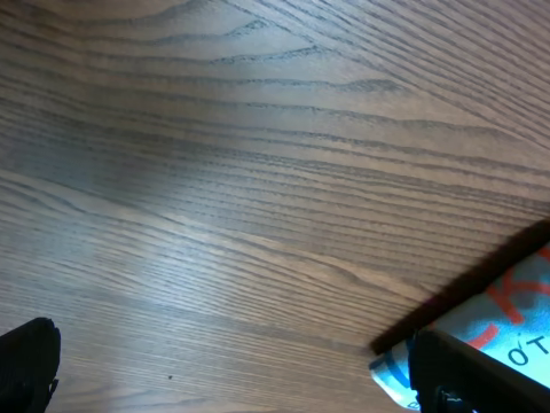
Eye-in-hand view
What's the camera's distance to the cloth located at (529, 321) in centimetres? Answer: 25.6
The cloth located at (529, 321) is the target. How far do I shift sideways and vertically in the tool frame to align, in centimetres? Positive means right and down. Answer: (20.4, 11.1)
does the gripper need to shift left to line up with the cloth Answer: no
